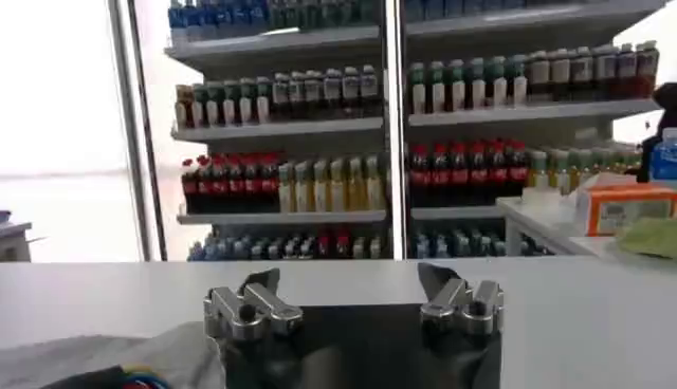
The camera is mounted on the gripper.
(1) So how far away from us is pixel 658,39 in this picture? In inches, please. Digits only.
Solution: 62.7
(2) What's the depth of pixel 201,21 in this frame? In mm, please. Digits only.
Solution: 1454
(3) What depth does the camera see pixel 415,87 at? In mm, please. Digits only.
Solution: 1304
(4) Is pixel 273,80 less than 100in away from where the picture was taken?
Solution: yep
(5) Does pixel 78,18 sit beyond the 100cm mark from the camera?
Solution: yep
